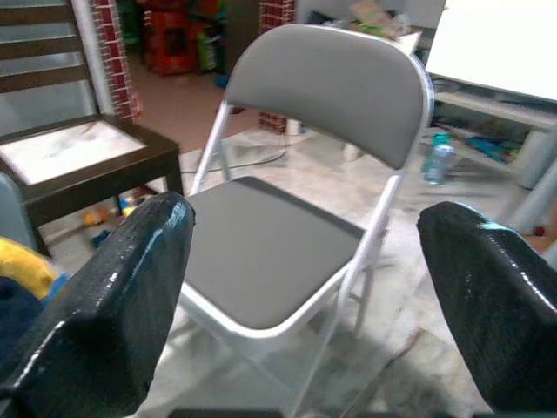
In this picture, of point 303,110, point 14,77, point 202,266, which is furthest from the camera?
point 14,77

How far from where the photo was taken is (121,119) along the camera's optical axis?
3.499 feet

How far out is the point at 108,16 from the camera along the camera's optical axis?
110.0 cm

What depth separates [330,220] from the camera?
768 mm

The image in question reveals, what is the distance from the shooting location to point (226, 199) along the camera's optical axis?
0.794 m

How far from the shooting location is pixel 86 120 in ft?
3.477

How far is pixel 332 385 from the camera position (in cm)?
87.0

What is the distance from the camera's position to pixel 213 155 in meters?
0.819

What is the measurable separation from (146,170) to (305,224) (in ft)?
1.438

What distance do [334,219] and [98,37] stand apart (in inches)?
38.12

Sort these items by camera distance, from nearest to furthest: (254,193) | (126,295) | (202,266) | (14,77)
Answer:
(126,295), (202,266), (254,193), (14,77)

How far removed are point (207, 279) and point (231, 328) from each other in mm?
106

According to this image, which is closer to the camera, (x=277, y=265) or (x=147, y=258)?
(x=147, y=258)

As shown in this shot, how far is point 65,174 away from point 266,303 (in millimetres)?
592

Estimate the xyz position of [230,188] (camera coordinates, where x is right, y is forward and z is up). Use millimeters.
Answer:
(-125, 832, 44)

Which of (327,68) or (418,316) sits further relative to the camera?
(418,316)

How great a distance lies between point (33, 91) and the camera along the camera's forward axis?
104.8cm

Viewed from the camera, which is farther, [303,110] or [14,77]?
[14,77]

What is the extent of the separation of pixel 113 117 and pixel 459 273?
1.191 meters

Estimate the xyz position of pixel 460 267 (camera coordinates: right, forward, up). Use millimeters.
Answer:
(41, 81, -14)

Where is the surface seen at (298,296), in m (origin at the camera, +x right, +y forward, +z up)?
(0.025, 0.568, -0.146)

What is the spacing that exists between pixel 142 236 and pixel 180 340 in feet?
3.236

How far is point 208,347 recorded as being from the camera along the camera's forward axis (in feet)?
3.091
